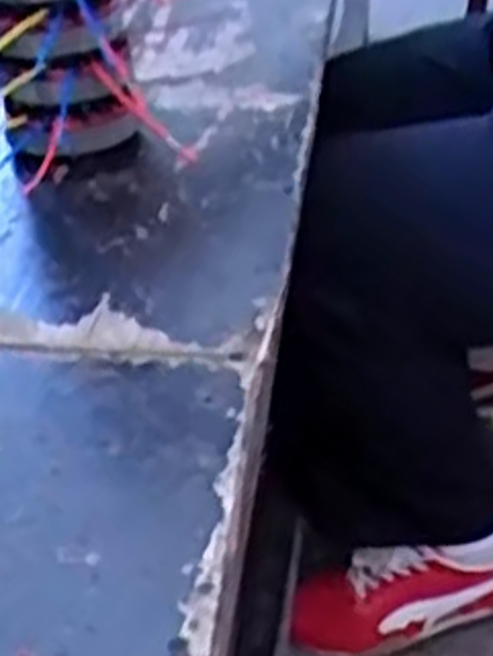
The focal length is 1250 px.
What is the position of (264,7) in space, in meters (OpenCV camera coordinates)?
(0.013, -0.246, 0.986)

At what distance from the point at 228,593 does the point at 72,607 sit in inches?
2.37

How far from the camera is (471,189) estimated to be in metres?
0.888

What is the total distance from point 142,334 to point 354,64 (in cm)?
52.3

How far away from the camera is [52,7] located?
72.3cm

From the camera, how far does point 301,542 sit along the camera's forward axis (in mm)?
1151

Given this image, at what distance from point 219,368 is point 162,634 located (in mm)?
162

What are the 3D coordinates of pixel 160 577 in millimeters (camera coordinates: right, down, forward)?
(-33, 97, 479)

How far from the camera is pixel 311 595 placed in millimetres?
1125

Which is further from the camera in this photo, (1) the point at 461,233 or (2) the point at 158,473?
(1) the point at 461,233

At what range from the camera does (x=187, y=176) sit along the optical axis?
2.479 feet

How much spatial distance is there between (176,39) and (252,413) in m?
0.448

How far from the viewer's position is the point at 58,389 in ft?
1.923

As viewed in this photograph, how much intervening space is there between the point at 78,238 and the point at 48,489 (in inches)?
8.66

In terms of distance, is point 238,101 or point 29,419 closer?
point 29,419

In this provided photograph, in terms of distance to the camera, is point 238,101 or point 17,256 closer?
point 17,256

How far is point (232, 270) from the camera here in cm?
66.3

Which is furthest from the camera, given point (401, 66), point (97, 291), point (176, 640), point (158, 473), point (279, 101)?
point (401, 66)

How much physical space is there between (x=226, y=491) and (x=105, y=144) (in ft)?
1.056

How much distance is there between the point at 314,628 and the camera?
1.122 meters

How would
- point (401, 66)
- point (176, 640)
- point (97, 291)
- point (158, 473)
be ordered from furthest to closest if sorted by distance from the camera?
point (401, 66), point (97, 291), point (158, 473), point (176, 640)

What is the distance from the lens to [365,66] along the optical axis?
1064 millimetres

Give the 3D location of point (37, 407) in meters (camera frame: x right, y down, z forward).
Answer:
(-0.097, 0.037, 0.576)
